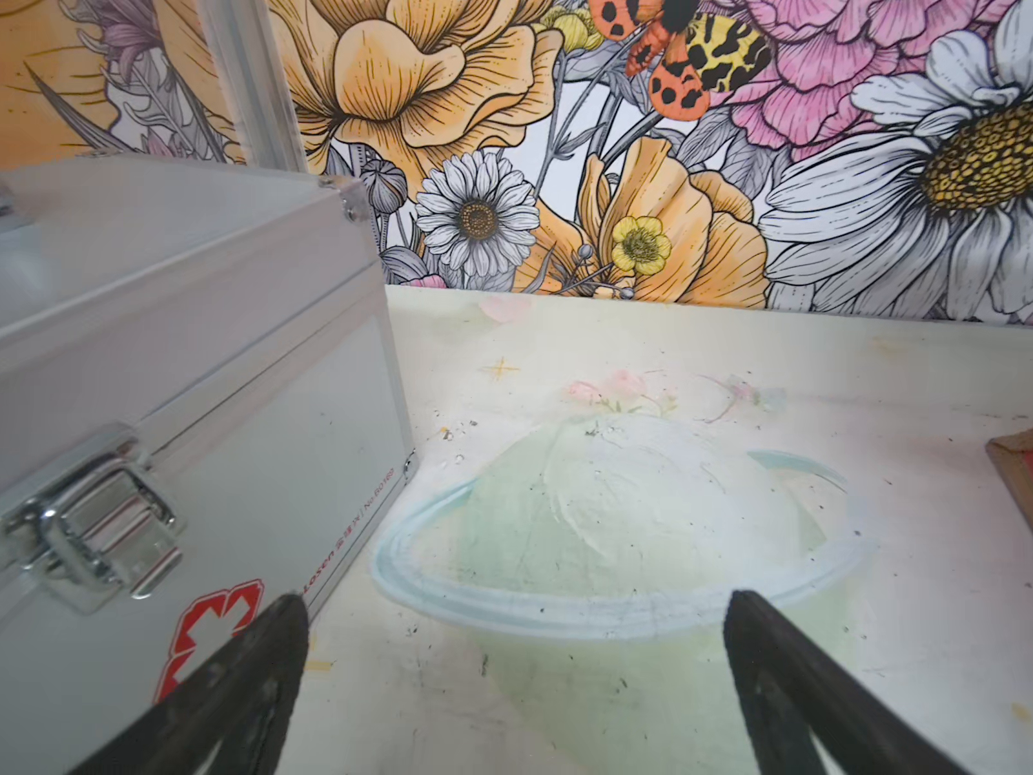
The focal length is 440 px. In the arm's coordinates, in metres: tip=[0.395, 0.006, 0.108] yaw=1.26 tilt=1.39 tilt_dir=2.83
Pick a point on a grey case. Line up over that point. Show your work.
Grey case: pixel (119, 334)
Spot straight below the gripper: (524, 768)
Offset right in the picture ≈ -0.095 m
Offset up in the picture ≈ 0.043 m
Picture right, in the arm's axes = (cos(yaw), sin(yaw)) = (cos(1.26), sin(1.26)) = (0.306, 0.952)
Picture up, in the arm's axes = (-sin(yaw), cos(yaw)) = (-0.952, 0.306)
Move = offset right × picture right + offset up × picture up = -0.095 × (0.306, 0.952) + 0.043 × (-0.952, 0.306) = (-0.070, -0.077) m
Target = tip + move = (0.395, 0.006) + (-0.070, -0.077) = (0.325, -0.071) m
Length of the move = √((-0.070)² + (-0.077)²) = 0.104 m
Lined up before moving (within 0.02 m)? 0.104 ≥ 0.02, so no
